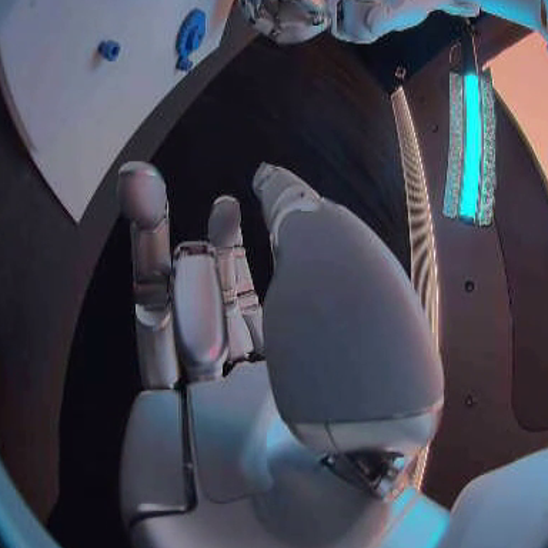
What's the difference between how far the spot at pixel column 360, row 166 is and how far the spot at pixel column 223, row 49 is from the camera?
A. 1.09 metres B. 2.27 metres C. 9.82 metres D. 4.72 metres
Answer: A
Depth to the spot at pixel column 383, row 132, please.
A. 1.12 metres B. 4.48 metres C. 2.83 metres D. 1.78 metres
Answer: D
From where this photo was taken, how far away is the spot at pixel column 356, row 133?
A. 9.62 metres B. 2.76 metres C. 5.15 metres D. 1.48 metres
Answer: D
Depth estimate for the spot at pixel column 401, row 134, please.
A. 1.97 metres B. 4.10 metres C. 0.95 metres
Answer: A
